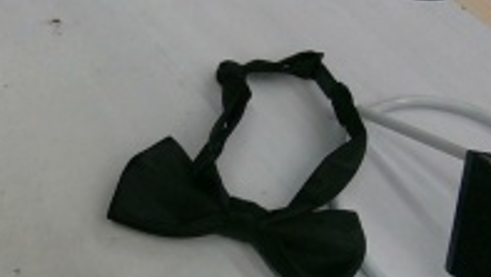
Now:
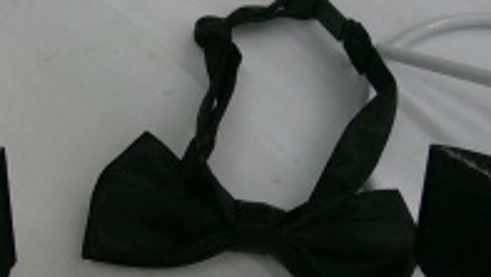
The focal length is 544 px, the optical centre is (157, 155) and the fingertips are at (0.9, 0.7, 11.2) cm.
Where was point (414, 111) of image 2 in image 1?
[379, 161]
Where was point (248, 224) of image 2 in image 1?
[239, 213]
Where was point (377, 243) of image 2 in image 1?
[333, 245]
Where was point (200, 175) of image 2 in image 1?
[207, 173]
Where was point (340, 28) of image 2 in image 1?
[330, 88]
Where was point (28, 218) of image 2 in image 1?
[66, 185]
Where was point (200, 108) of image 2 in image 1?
[213, 127]
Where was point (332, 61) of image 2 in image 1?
[321, 113]
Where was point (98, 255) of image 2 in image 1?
[120, 218]
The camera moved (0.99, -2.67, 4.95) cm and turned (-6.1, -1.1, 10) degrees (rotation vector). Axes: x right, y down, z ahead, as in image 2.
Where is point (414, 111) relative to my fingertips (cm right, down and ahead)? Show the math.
Match in image 1: (379, 161)
Lens distortion: small
With the camera's turn undone = (379, 161) rotated by (6.1, 1.1, -10) degrees = (386, 63)
Parallax in y = 63 - 111 = -48 px
Pixels from centre = 63 - 155 = -92 px
Depth = (focal length * move down - pixels from centre * move ahead) / parallax = (544 * (-2.67) - (-92) * 4.95) / (-48) = (-1452.48 - (-455.4)) / (-48) = -997.08 / (-48) = 20.8 cm
Right of the camera = (x - centre x) * depth / focal length = (414 - 157) * 20.8 / 544 = 9.8 cm
Down from the camera = (y - centre y) * depth / focal length = (111 - 155) * 20.8 / 544 = -1.7 cm
Offset = (right, down, depth) - fingertips = (9.8, -1.7, 20.8) - (0.9, 0.7, 11.2) = (8.9, -2.4, 9.6) cm
If I closed now, would that point be between the fingertips? no
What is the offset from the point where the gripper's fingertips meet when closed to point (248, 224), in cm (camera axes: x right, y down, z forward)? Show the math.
Match in image 1: (239, 213)
Lens distortion: small
With the camera's turn undone = (239, 213) rotated by (6.1, 1.1, -10) degrees = (253, 139)
Parallax in y = 139 - 224 = -85 px
Pixels from centre = 139 - 155 = -16 px
Depth = (focal length * move down - pixels from centre * move ahead) / parallax = (544 * (-2.67) - (-16) * 4.95) / (-85) = (-1452.48 - (-79.2)) / (-85) = -1373.28 / (-85) = 16.2 cm
Right of the camera = (x - centre x) * depth / focal length = (248 - 157) * 16.2 / 544 = 2.7 cm
Down from the camera = (y - centre y) * depth / focal length = (224 - 155) * 16.2 / 544 = 2.1 cm
Offset = (right, down, depth) - fingertips = (2.7, 2.1, 16.2) - (0.9, 0.7, 11.2) = (1.8, 1.4, 5.0) cm
If I closed now, would that point be between the fingertips? no
